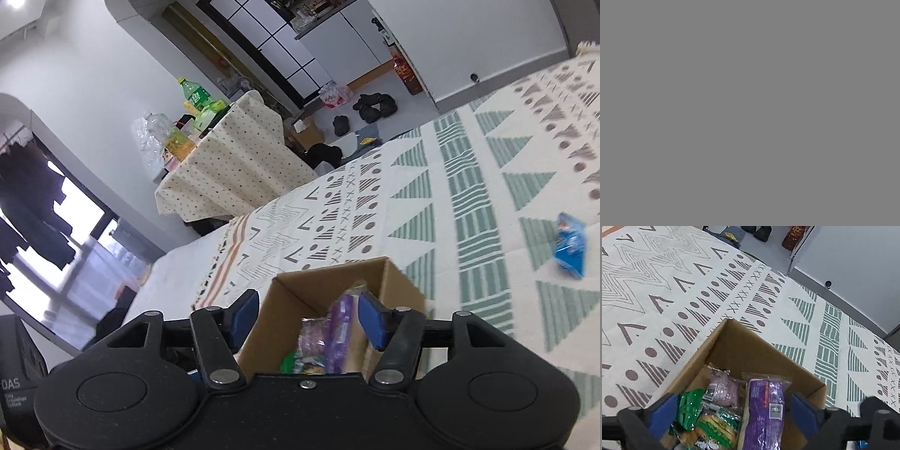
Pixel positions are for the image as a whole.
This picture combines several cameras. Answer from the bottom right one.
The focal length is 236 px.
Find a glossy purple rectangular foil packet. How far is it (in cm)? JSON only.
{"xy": [763, 420], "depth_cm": 23.8}
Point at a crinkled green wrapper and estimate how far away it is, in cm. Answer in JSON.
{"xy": [688, 408], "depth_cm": 24.0}
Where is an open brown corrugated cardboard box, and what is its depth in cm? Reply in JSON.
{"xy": [736, 347], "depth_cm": 29.4}
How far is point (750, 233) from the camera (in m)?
1.711
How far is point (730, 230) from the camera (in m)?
1.604
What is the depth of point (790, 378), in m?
0.285
